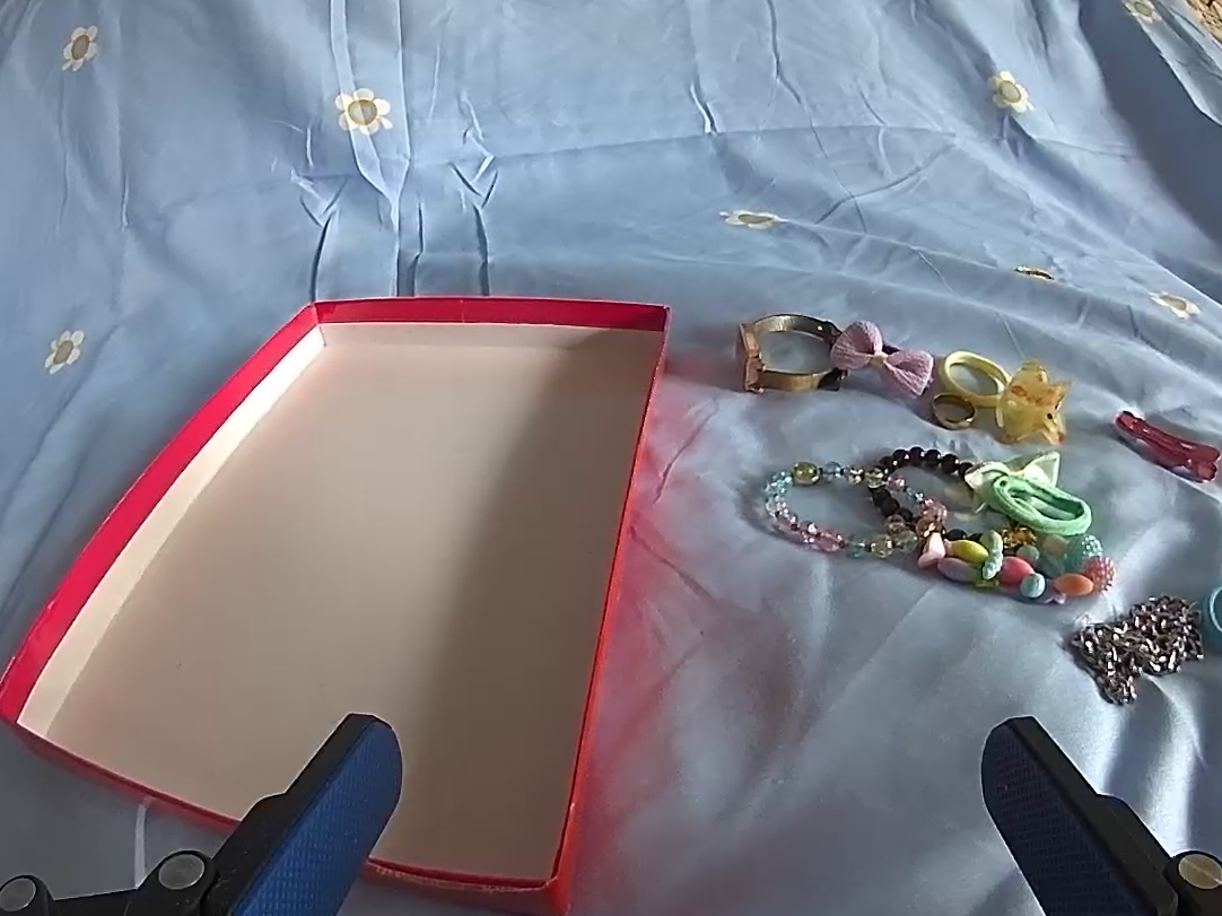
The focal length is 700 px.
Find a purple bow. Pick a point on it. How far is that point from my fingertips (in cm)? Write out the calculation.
Where the fingertips would meet: at (689, 705), depth ≈ 13.1 cm
Purple bow: at (858, 349), depth ≈ 32.3 cm
Forward = object depth − fingertip depth = 32.3 − 13.1 = 19.2 cm
Right of the fingertips ≈ 8.1 cm
Down from the fingertips ≈ -11.9 cm
Straight-line distance = √(forward² + right² + down²) = √(19.2² + 8.1² + (-11.9)²) = 24.0 cm
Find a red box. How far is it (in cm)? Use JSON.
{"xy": [387, 522], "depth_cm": 25.7}
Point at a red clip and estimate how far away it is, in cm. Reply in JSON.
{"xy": [1172, 451], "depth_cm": 27.6}
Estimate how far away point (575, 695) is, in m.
0.202
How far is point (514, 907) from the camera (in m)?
0.145
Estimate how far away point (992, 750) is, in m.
0.103
